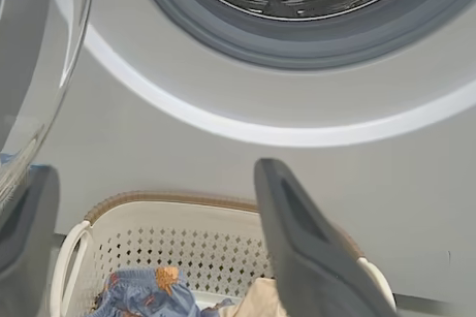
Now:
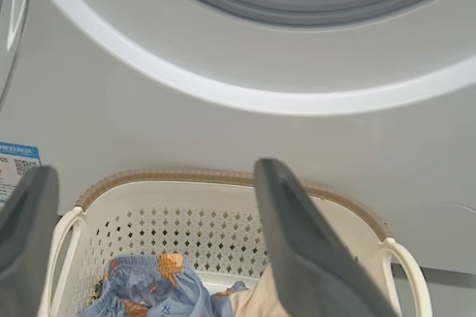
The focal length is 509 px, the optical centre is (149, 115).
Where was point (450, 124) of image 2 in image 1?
[414, 159]
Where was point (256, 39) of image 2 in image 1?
[250, 79]
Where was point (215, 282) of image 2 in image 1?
[204, 300]
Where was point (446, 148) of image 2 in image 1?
[411, 180]
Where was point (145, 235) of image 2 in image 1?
[141, 254]
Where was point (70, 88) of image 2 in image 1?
[85, 114]
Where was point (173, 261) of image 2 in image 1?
[170, 274]
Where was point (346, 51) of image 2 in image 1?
[326, 92]
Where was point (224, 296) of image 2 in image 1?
[214, 310]
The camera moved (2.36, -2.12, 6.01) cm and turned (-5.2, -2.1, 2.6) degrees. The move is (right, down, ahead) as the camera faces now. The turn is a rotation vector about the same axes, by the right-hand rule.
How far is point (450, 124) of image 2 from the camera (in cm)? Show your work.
Same point in image 1: (414, 159)
Lens distortion: small
Without the rotation = (414, 159) rotated by (5.2, 2.1, -2.6) degrees = (438, 100)
Shift in y = 100 − 124 = -24 px
Pixels from centre = 100 − 115 = -15 px
Depth = (focal length × move down − pixels from centre × move ahead) / shift = (509 × (-2.12) − (-15) × 6.01) / (-24) = (-1079.08 − (-90.15)) / (-24) = -988.93 / (-24) = 41.2 cm
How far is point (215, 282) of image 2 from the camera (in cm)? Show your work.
Same point in image 1: (204, 300)
Lens distortion: small
Without the rotation = (204, 300) rotated by (5.2, 2.1, -2.6) degrees = (228, 247)
Shift in y = 247 − 282 = -35 px
Pixels from centre = 247 − 115 = 132 px
Depth = (focal length × move down − pixels from centre × move ahead) / shift = (509 × (-2.12) − 132 × 6.01) / (-35) = (-1079.08 − 793.32) / (-35) = -1872.4 / (-35) = 53.5 cm
